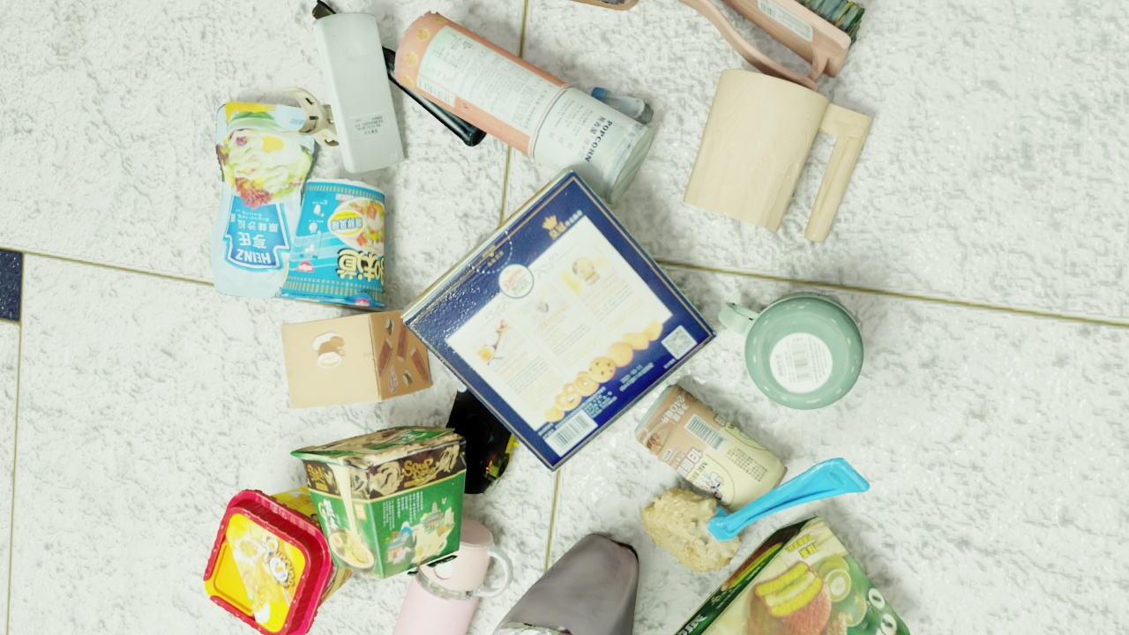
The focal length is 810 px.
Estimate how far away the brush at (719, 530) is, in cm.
58.9
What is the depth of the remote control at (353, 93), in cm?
72.0
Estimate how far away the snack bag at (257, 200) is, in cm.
79.3
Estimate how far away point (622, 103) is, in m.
0.673
